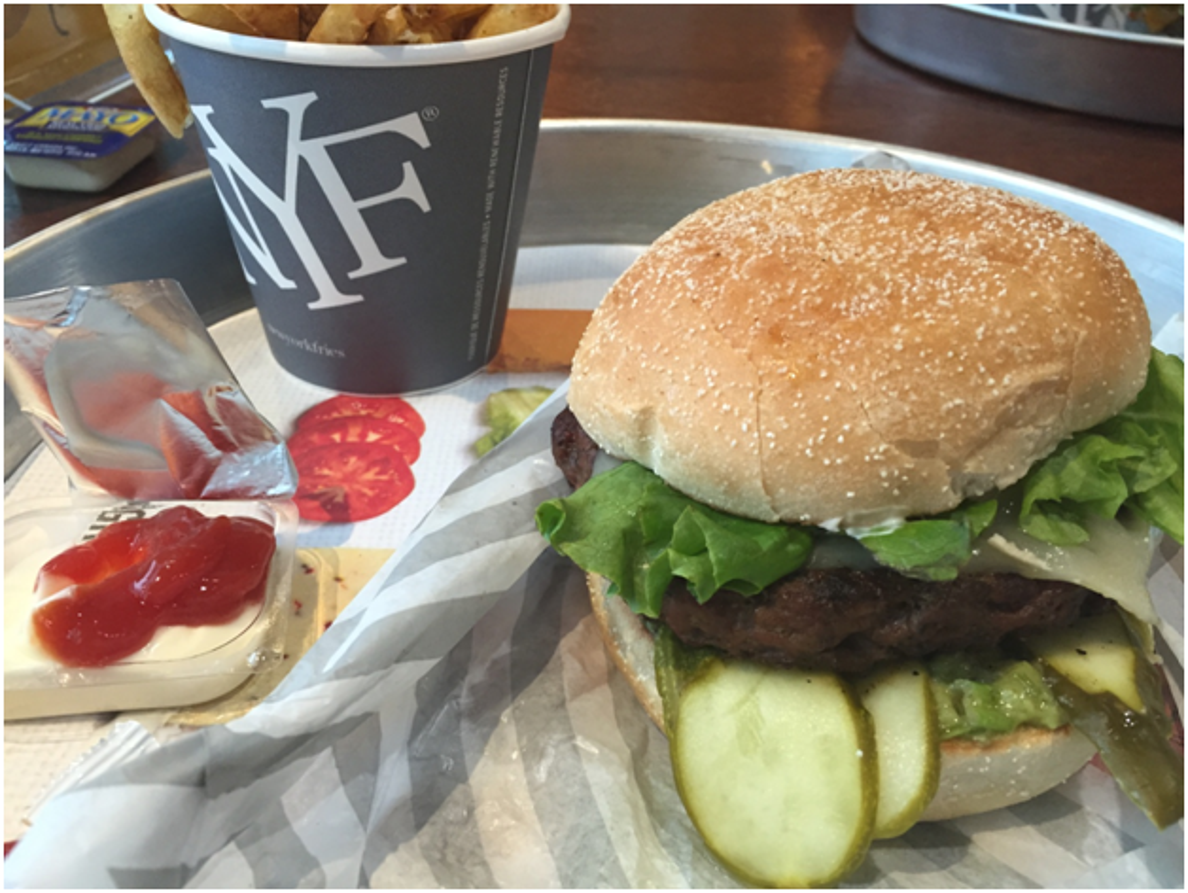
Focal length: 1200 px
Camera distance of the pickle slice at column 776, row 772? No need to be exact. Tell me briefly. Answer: Depth: 0.23 m.
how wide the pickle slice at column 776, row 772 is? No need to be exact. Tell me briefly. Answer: The pickle slice at column 776, row 772: about 0.04 m.
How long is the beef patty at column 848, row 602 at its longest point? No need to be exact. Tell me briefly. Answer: It's about 0.10 m long.
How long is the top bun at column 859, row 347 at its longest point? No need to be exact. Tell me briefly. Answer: It's 0.11 m long.
